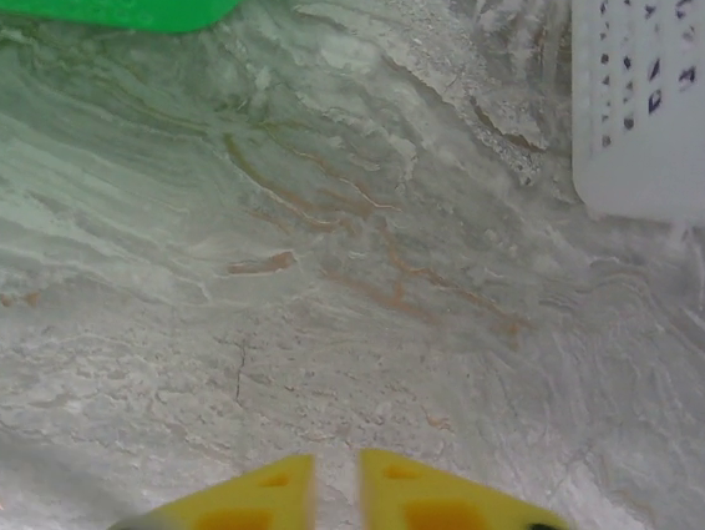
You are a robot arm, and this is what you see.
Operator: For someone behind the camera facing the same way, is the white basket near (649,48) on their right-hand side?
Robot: yes
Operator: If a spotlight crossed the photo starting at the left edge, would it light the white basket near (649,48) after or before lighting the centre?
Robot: after
